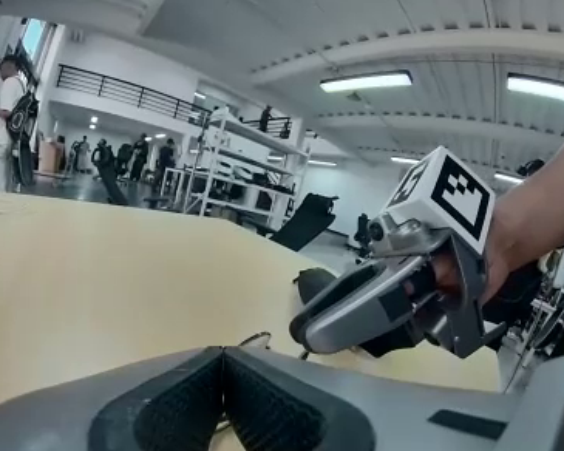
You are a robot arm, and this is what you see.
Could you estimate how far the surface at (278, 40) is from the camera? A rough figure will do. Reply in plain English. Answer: That's 8 feet.
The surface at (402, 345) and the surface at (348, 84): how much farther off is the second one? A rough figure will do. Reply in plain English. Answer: I'd say 8 feet.
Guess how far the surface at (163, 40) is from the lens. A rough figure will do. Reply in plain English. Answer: Close to 8 feet.
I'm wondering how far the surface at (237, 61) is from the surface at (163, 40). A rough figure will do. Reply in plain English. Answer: Close to 4 feet.
